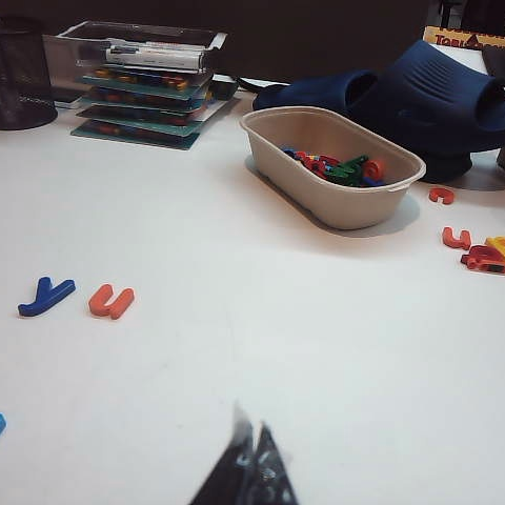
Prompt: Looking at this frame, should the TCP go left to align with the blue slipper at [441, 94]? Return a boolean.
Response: false

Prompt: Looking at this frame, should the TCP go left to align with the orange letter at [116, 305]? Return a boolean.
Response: true

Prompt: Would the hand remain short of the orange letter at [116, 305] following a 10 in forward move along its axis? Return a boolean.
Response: false

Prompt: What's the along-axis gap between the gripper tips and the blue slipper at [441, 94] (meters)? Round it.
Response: 0.41 m

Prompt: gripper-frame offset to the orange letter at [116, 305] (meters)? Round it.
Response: left by 0.11 m; down by 0.10 m; forward by 0.17 m

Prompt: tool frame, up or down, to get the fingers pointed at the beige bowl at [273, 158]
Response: down

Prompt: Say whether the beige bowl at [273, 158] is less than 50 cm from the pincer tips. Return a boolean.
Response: true

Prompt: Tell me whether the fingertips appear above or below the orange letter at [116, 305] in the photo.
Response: below

